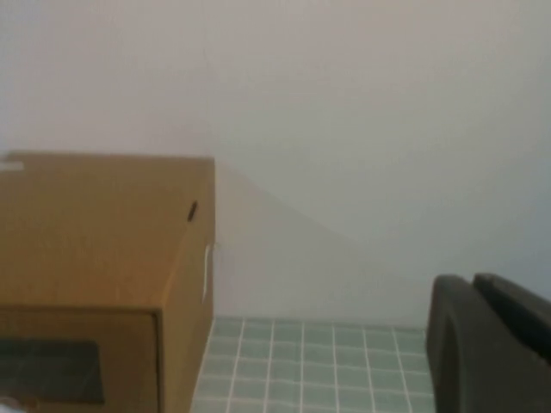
The plain pale wall at pixel (x=344, y=129) and the surface at (x=193, y=107): distance?
1. 20 cm
2. 42 cm
3. 29 cm
4. 61 cm
1.

i need the depth for the plain pale wall at pixel (x=344, y=129)
1. 12 cm
2. 68 cm
3. 38 cm
4. 21 cm
2.

Need depth of the surface at (x=521, y=359) from the camera.
1. 5 cm
2. 4 cm
3. 8 cm
3.

What is the distance between the camera and the surface at (x=247, y=114)?
1. 107 cm
2. 68 cm
3. 28 cm
4. 44 cm
2.

How far do you reckon the surface at (x=420, y=274) is from the surface at (x=155, y=298)?
1. 46 cm
2. 13 cm
3. 25 cm
1.

what depth is the surface at (x=193, y=107) at
1. 38 cm
2. 68 cm
3. 21 cm
4. 12 cm
2.

What is the distance between the camera and the surface at (x=164, y=170)?
1. 68 cm
2. 109 cm
1.

The surface at (x=247, y=114) to the surface at (x=164, y=170), how far?
1. 7 cm
2. 13 cm
3. 44 cm
4. 24 cm
2.

